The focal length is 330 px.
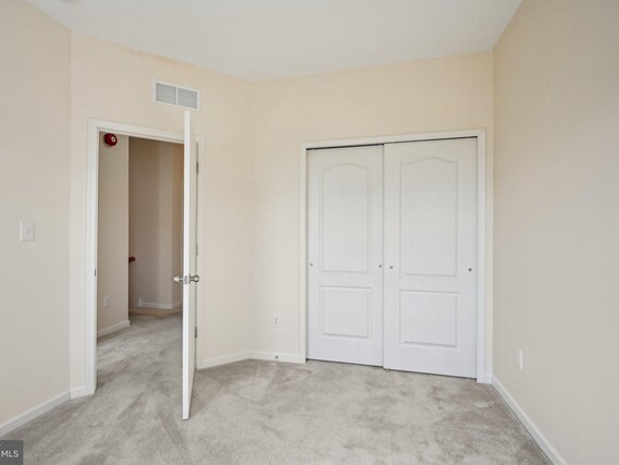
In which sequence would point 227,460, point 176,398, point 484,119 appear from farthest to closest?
1. point 484,119
2. point 176,398
3. point 227,460

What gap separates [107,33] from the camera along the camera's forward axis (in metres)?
2.46

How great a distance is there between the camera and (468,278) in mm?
2873

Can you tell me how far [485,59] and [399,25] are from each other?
2.91ft

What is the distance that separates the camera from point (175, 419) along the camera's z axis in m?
2.12

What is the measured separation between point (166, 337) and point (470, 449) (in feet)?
10.6

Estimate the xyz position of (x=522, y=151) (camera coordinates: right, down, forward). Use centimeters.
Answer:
(138, -52, 223)

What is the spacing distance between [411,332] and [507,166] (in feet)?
5.08

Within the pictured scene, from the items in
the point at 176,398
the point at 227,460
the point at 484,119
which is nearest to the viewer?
the point at 227,460

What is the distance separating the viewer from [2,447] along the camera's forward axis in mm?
1819

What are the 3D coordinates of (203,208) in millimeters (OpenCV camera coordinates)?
(-964, -217, 2995)

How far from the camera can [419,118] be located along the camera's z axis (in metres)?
2.96

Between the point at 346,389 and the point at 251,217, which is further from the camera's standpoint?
the point at 251,217

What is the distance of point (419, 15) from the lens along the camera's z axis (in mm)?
2349

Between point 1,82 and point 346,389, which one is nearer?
point 1,82

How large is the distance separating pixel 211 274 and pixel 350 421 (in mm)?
1686

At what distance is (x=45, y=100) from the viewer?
2.22 meters

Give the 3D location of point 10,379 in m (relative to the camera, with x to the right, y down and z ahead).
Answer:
(-1.84, 0.91, 1.98)

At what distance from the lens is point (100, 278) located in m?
3.88

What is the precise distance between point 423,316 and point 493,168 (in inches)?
53.7

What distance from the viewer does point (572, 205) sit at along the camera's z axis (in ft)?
5.41

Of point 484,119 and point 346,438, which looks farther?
point 484,119

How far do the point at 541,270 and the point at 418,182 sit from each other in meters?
1.27
